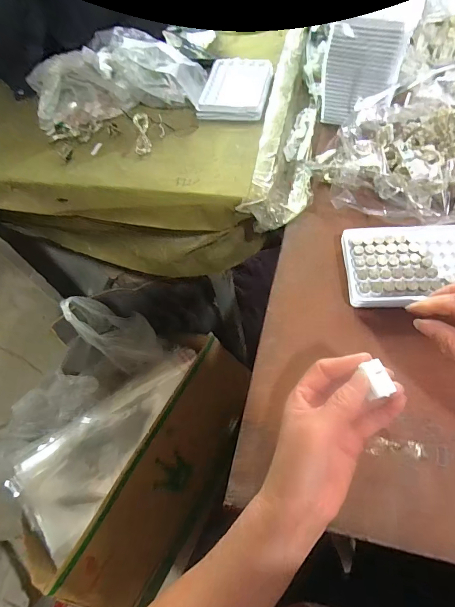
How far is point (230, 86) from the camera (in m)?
0.524
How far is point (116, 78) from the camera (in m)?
0.468
